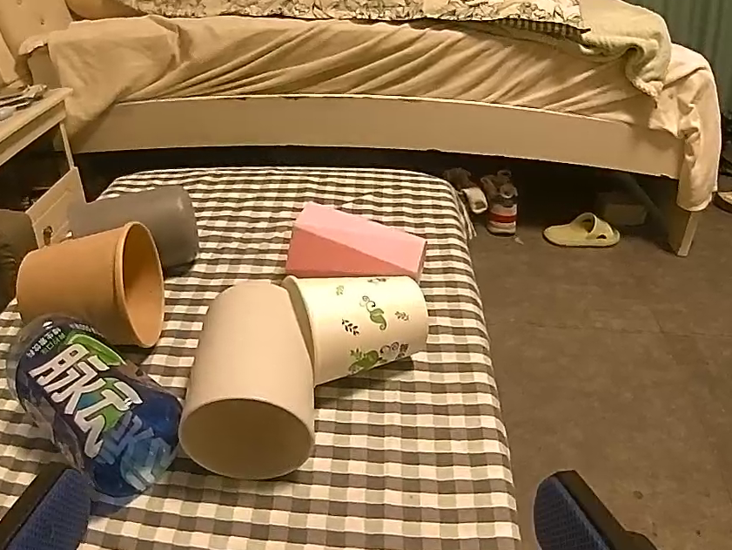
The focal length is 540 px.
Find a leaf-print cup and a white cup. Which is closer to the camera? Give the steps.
Leaf-print cup: pixel (359, 324), depth ≈ 31.6 cm
White cup: pixel (249, 399), depth ≈ 25.3 cm
Comparison: 25.3 < 31.6
Closer: white cup
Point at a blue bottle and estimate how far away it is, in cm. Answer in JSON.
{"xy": [113, 423], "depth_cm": 24.5}
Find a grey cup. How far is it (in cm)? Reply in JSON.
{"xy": [166, 210], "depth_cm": 42.1}
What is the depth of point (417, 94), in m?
1.238
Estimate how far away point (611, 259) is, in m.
1.359
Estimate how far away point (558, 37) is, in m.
1.070
